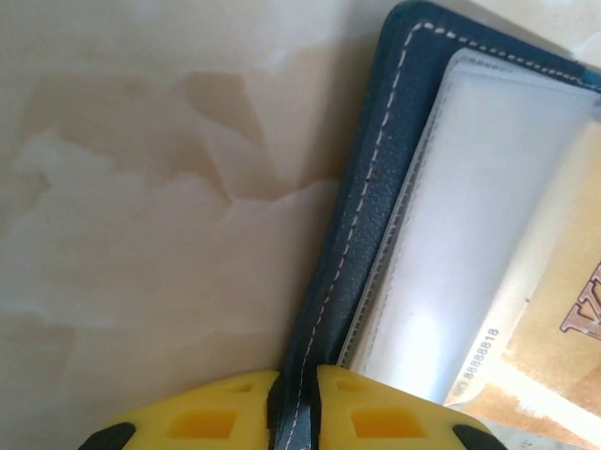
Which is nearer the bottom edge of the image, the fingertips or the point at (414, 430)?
The point at (414, 430)

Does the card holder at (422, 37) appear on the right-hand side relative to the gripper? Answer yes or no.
Yes

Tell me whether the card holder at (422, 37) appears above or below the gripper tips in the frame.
Above

